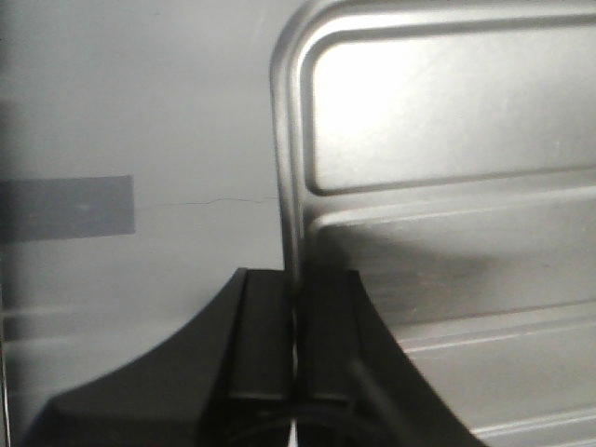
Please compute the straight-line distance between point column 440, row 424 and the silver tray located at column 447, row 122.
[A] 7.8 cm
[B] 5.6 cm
[A] 7.8 cm
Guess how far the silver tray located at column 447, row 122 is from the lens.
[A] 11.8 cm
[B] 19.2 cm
[A] 11.8 cm
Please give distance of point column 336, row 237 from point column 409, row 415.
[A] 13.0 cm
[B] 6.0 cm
[B] 6.0 cm
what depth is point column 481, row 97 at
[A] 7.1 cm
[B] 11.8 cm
[B] 11.8 cm
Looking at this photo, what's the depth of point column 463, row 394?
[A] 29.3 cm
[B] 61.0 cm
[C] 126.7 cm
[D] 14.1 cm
[D] 14.1 cm
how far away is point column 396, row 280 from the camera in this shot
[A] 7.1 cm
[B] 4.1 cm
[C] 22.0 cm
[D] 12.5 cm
[D] 12.5 cm
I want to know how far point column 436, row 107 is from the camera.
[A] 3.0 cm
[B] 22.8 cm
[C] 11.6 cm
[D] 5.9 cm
[C] 11.6 cm
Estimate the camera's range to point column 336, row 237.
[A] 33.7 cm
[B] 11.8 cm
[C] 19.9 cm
[B] 11.8 cm
